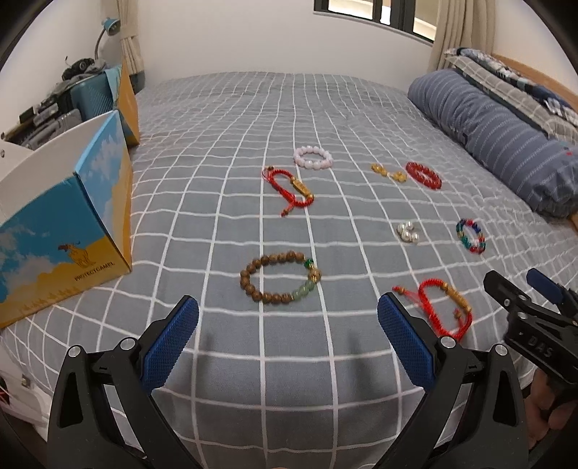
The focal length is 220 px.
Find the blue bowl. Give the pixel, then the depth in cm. The camera can't see the blue bowl from here.
What's the depth to pixel (158,137) in cm? 43.2 cm.
Is there a bed in view? Reply YES or NO. YES.
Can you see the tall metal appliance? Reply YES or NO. NO.
